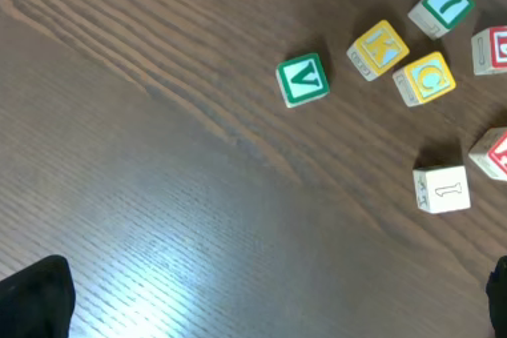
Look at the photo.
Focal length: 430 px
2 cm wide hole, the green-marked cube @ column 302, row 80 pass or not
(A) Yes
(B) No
B
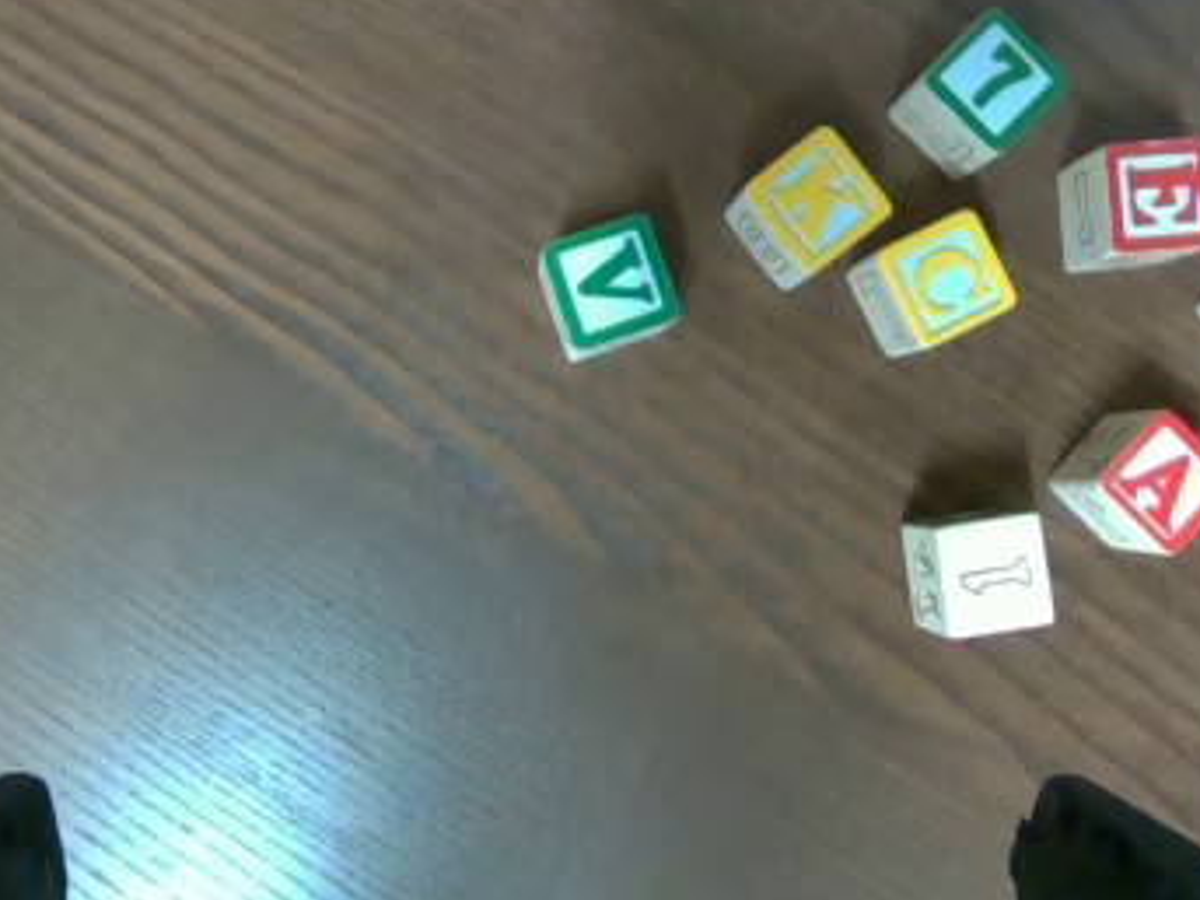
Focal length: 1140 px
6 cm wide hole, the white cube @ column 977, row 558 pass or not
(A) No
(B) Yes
B
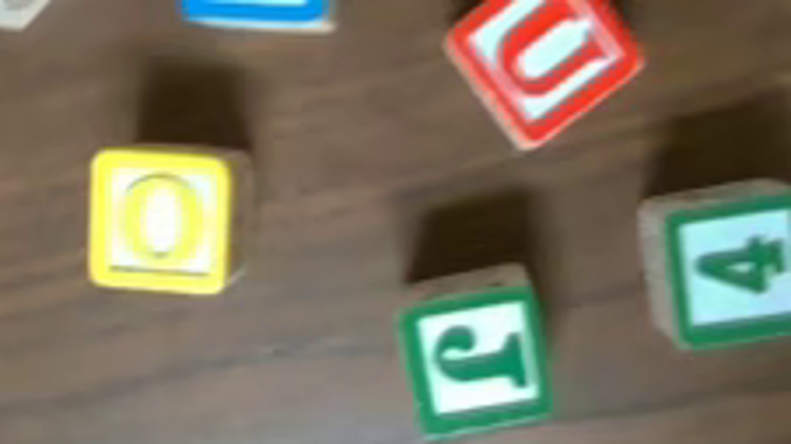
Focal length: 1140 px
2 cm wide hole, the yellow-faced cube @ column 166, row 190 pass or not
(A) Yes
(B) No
B
